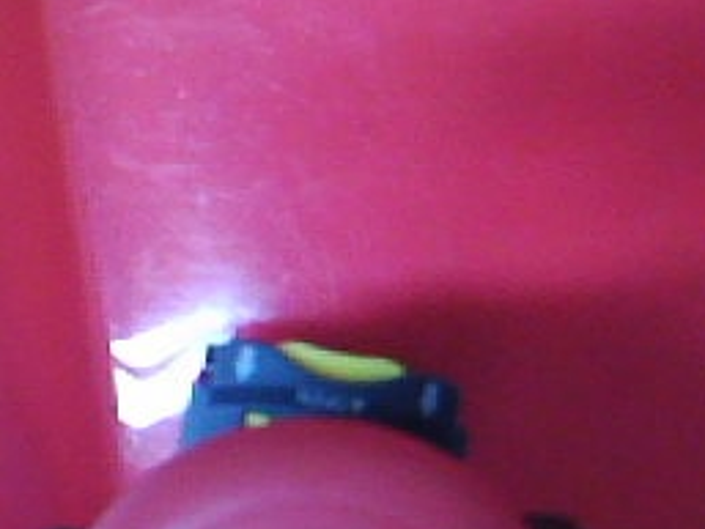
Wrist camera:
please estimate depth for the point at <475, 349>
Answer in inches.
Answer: About 6.8 inches.
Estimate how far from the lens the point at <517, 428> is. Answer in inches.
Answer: It's roughly 6.8 inches from the lens.
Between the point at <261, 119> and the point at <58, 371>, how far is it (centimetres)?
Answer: Looks like 4.1 centimetres.
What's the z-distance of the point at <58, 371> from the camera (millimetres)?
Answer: Estimated at 162 millimetres.
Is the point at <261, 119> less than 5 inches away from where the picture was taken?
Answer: No
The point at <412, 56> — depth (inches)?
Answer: The point at <412, 56> sits about 6.8 inches away.
